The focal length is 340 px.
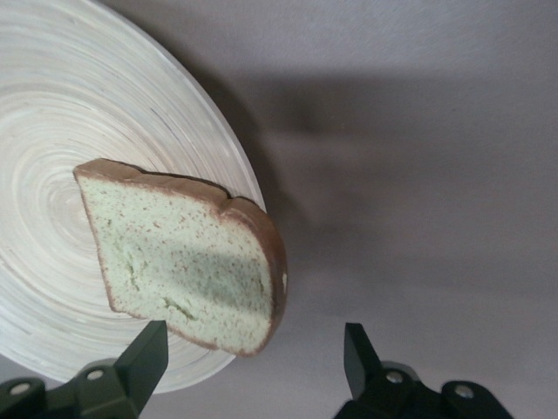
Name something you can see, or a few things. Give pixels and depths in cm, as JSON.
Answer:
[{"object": "plate", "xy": [78, 131], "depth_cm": 22.2}, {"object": "bread", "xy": [187, 266], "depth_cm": 20.7}]

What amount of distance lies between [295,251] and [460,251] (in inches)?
4.33

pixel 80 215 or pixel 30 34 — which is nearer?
pixel 30 34

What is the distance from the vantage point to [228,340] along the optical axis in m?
0.218

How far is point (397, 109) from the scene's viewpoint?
0.192 metres

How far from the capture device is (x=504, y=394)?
26.0 centimetres

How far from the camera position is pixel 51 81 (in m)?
0.208

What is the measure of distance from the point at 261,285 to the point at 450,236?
126 millimetres

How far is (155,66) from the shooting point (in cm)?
18.0

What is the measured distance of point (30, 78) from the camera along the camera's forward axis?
0.688 ft

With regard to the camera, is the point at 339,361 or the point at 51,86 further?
the point at 339,361

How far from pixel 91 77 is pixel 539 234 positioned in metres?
0.288

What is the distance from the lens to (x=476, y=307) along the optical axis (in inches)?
9.22

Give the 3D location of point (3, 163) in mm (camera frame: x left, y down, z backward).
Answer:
(202, -34, -244)

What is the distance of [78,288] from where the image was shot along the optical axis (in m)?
0.277

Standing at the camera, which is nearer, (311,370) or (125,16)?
(125,16)

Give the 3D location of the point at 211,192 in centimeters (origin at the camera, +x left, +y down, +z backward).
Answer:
(3.9, -1.0, -19.0)

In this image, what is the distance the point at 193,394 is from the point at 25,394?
261mm
